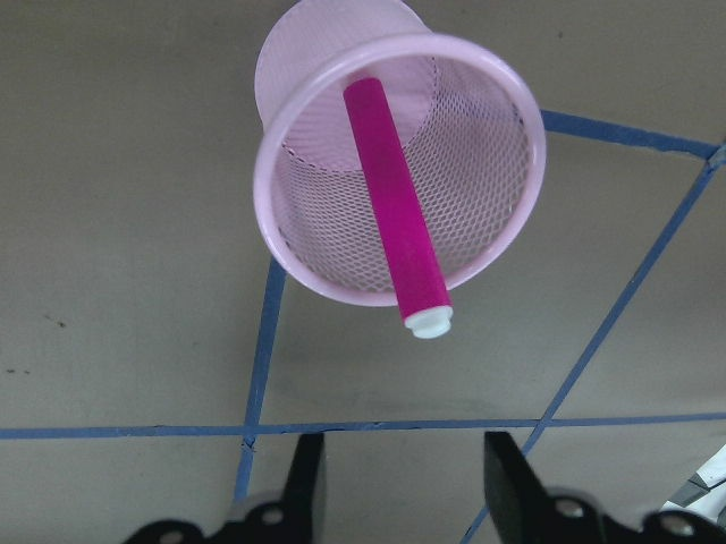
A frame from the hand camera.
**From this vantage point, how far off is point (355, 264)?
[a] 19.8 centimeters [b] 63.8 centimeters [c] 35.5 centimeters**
[a]

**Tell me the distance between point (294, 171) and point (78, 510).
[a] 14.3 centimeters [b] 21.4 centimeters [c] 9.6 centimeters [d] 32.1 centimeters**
[d]

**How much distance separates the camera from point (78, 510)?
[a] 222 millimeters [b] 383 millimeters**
[b]

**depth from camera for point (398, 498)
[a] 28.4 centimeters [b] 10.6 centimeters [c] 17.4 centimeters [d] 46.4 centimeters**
[d]

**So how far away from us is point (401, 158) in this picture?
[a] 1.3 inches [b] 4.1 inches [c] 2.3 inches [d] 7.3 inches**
[d]

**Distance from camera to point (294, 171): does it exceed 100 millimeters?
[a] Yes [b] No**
[a]

